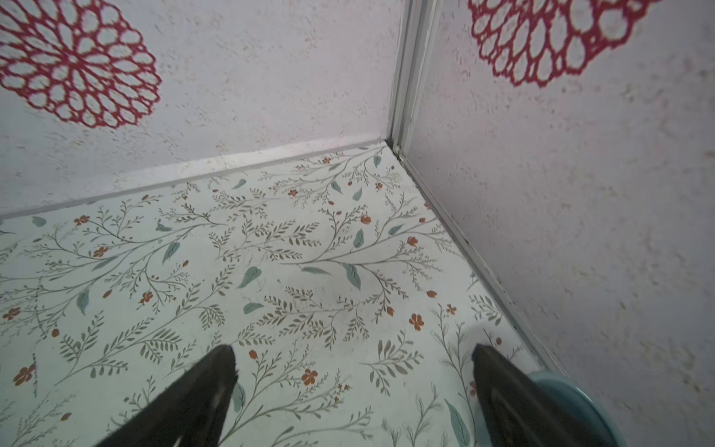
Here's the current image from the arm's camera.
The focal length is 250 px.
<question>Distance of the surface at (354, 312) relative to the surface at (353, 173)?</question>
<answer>234 mm or so.</answer>
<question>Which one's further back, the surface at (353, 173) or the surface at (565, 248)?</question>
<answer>It would be the surface at (353, 173).</answer>
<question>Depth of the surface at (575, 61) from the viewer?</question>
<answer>It's about 225 mm away.</answer>
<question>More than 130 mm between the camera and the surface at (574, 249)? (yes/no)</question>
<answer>yes</answer>
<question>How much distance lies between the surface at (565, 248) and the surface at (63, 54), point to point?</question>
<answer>I get 640 mm.</answer>
